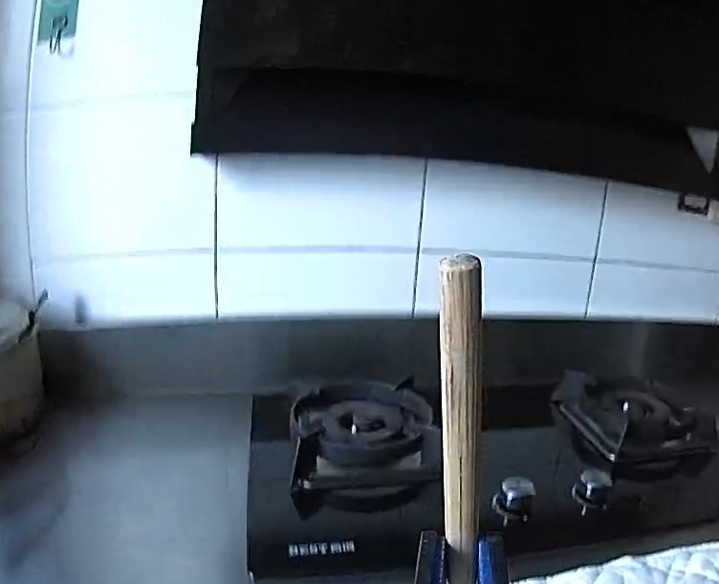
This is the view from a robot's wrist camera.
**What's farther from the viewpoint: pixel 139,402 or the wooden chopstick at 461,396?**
pixel 139,402

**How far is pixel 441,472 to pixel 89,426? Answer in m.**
0.533 m

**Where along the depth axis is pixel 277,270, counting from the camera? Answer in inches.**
37.3 in

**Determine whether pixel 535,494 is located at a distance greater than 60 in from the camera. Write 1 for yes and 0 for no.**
0

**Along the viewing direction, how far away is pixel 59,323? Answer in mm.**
914 mm

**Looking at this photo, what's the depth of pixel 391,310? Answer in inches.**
39.0 in

